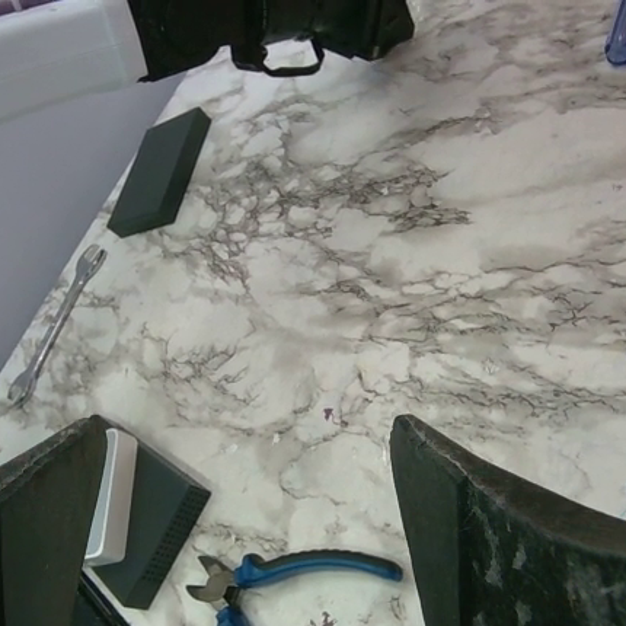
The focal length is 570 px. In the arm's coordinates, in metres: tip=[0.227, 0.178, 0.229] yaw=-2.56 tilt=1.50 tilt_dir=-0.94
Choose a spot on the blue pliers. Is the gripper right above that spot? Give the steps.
Blue pliers: pixel (255, 571)
Going straight down, the gripper lands at: (498, 586)
Gap right in the image ≈ -0.142 m
Gap up in the image ≈ 0.026 m
Image right, in the arm's axes = (cos(yaw), sin(yaw)) = (cos(-2.56), sin(-2.56)) = (-0.836, -0.549)
Image up, in the arm's axes = (-sin(yaw), cos(yaw)) = (0.549, -0.836)
Move = gap right × image right + gap up × image up = -0.142 × (-0.836, -0.549) + 0.026 × (0.549, -0.836) = (0.133, 0.056) m
Target = tip + move = (0.227, 0.178) + (0.133, 0.056) = (0.360, 0.234) m
Distance to move = √(0.133² + 0.056²) = 0.144 m
Lined up (within 0.02 m)? 0.144 ≥ 0.02, so no
